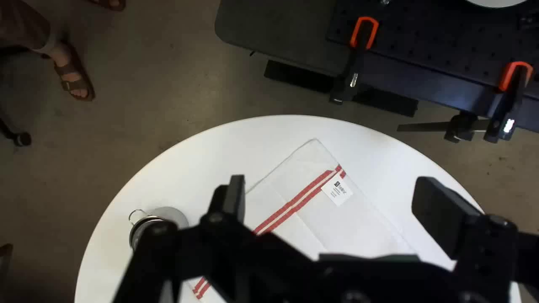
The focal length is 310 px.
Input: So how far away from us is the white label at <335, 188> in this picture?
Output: Around 0.608 m
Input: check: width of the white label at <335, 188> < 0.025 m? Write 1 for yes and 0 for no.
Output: 0
